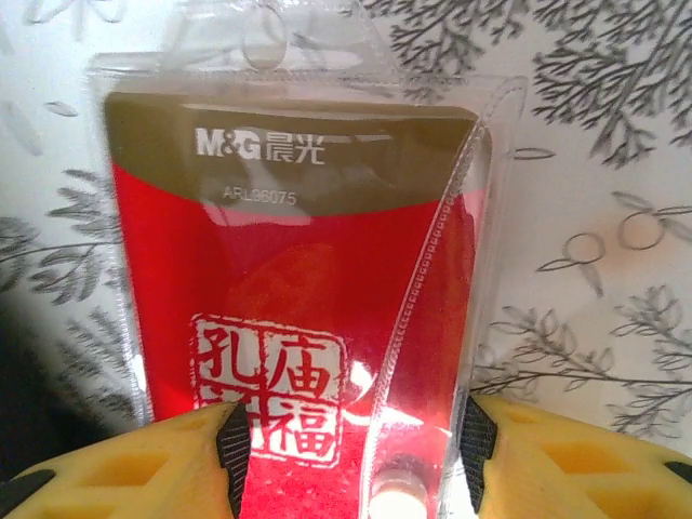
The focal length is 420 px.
### Estimate how far from the lens the spot at <506, 251> is.
7.8 centimetres

### What's the z-distance of the spot at <247, 240> from the camera?
7.9 centimetres

### depth from camera for the red stationery packet @ <291, 281>
8.0 centimetres

